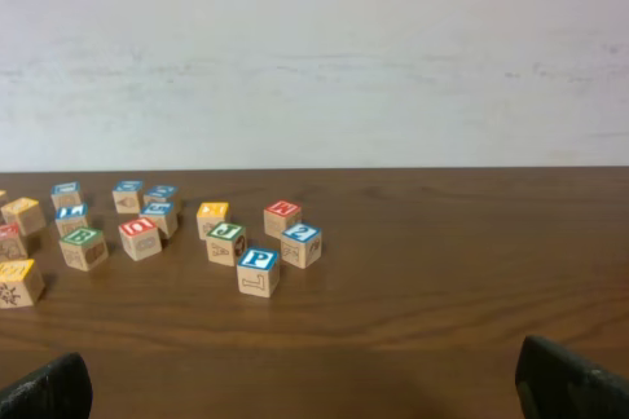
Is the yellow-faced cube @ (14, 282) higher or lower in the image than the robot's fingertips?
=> In the image, the yellow-faced cube @ (14, 282) appears higher than the robot's fingertips.
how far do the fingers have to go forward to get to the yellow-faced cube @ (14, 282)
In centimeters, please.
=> 22.9 centimeters.
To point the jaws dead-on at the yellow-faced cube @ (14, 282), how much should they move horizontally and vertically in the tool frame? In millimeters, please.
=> Shift 237 millimeters to the left and 115 millimeters down.
